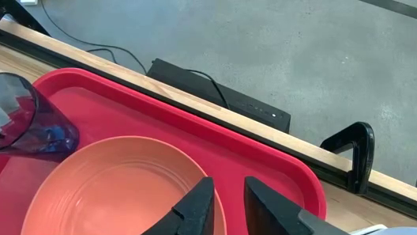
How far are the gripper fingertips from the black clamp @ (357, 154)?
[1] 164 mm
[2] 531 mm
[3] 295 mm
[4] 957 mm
3
